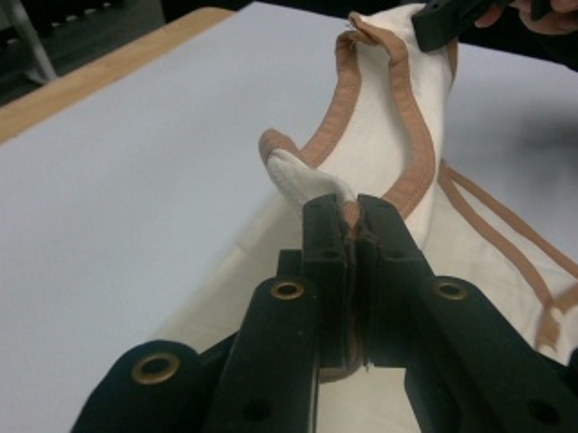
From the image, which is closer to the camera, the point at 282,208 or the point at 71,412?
the point at 71,412

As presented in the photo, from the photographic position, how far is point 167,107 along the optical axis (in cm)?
39.6

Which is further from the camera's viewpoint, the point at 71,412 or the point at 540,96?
the point at 540,96

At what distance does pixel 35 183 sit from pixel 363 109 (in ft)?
0.908

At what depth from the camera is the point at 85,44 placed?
1.955 meters

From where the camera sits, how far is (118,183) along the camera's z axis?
1.039ft

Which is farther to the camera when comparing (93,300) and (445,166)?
(445,166)

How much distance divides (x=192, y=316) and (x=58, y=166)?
195 mm

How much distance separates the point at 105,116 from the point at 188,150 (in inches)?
4.19

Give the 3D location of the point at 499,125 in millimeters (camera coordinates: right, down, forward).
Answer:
(207, -89, 372)

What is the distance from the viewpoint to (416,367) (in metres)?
0.072

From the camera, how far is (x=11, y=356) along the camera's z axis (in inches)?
8.70

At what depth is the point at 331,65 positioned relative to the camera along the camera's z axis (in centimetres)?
45.7

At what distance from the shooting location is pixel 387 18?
0.194 metres

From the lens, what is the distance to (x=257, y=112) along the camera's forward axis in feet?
1.263

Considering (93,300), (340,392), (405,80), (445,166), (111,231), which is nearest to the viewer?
(405,80)

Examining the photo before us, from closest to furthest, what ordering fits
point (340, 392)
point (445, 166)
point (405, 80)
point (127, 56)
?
1. point (405, 80)
2. point (340, 392)
3. point (445, 166)
4. point (127, 56)

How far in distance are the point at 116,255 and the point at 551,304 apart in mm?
280

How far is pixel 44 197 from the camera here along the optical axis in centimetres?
30.8

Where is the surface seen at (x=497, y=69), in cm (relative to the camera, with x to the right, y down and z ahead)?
(25.0, -17.6, 45.2)

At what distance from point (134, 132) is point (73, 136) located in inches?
2.17

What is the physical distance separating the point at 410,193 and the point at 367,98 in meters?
0.058

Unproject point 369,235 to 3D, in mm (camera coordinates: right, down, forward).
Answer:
(18, 4, 87)
